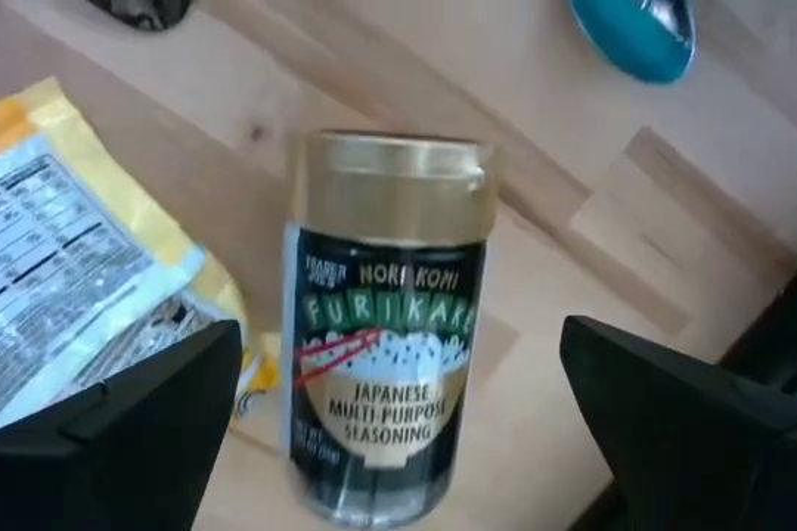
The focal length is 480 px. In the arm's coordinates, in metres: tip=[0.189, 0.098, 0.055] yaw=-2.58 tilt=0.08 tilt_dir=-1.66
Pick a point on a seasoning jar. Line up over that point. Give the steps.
Seasoning jar: at (385, 354)
Where the gripper would land: (407, 322)
Gap right in the picture ≈ -0.005 m
Gap up in the picture ≈ -0.008 m
Picture right, in the arm's axes = (cos(yaw), sin(yaw)) = (cos(-2.58), sin(-2.58)) = (-0.846, -0.533)
Picture up, in the arm's axes = (-sin(yaw), cos(yaw)) = (0.533, -0.846)
Move = gap right * picture right + gap up * picture up = -0.005 * (-0.846, -0.533) + (-0.008) * (0.533, -0.846) = (0.000, 0.009) m
Target = tip + move = (0.189, 0.098) + (0.000, 0.009) = (0.189, 0.107) m
Distance to move = sqrt(0.000^2 + 0.009^2) = 0.009 m
Already lined up (within 0.02 m)? 0.009 < 0.02, so yes
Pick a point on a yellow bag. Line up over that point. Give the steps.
Yellow bag: at (45, 309)
Where the gripper would land: (407, 322)
Gap right in the picture ≈ -0.101 m
Gap up in the picture ≈ -0.003 m
Picture right, in the arm's axes = (cos(yaw), sin(yaw)) = (cos(-2.58), sin(-2.58)) = (-0.846, -0.533)
Picture up, in the arm's axes = (-sin(yaw), cos(yaw)) = (0.533, -0.846)
Move = gap right * picture right + gap up * picture up = -0.101 * (-0.846, -0.533) + (-0.003) * (0.533, -0.846) = (0.084, 0.056) m
Target = tip + move = (0.189, 0.098) + (0.084, 0.056) = (0.273, 0.154) m
Distance to move = sqrt(0.084^2 + 0.056^2) = 0.101 m
Already lined up (within 0.02 m)? 0.101 >= 0.02, so no
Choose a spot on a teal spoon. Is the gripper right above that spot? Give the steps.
Teal spoon: at (638, 36)
Where the gripper would land: (407, 322)
Gap right in the picture ≈ 0.070 m
Gap up in the picture ≈ 0.073 m
Picture right, in the arm's axes = (cos(yaw), sin(yaw)) = (cos(-2.58), sin(-2.58)) = (-0.846, -0.533)
Picture up, in the arm's axes = (-sin(yaw), cos(yaw)) = (0.533, -0.846)
Move = gap right * picture right + gap up * picture up = 0.070 * (-0.846, -0.533) + 0.073 * (0.533, -0.846) = (-0.020, -0.099) m
Target = tip + move = (0.189, 0.098) + (-0.020, -0.099) = (0.169, -0.001) m
Distance to move = sqrt((-0.020)^2 + (-0.099)^2) = 0.101 m
Lined up (within 0.02 m)? 0.101 >= 0.02, so no
